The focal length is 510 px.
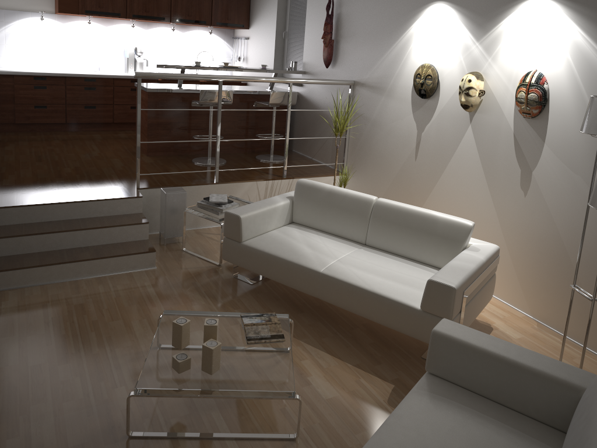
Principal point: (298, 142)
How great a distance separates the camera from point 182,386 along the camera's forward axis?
2333 millimetres

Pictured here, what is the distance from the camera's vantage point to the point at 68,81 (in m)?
6.91

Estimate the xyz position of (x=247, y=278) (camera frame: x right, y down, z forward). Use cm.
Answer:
(-40, 107, 400)

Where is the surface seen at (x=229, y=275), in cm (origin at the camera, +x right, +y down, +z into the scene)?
(-55, 105, 404)

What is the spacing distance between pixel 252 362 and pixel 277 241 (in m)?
1.26

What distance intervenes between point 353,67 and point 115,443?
4175 mm

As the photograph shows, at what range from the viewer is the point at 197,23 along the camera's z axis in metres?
7.60

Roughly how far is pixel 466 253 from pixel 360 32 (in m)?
2.89

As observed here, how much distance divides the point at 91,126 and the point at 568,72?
6.04 m

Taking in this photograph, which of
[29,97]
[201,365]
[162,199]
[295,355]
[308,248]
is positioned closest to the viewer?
[201,365]

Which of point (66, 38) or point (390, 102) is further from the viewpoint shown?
point (66, 38)

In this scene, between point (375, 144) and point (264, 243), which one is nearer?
point (264, 243)

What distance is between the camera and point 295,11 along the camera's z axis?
6989mm

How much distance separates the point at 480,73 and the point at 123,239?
316 cm

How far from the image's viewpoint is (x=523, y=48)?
3.71 meters

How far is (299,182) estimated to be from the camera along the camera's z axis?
4.22 metres

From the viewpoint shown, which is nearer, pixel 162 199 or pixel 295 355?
pixel 295 355

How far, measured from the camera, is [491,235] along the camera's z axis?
4.00 meters

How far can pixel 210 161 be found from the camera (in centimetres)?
579

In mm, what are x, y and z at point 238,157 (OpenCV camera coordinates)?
(-730, 188, 6177)

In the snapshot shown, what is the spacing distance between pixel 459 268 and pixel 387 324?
1.79 ft

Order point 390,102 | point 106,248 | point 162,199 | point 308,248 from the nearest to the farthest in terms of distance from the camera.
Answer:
1. point 308,248
2. point 106,248
3. point 162,199
4. point 390,102

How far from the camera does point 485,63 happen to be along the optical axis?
401cm
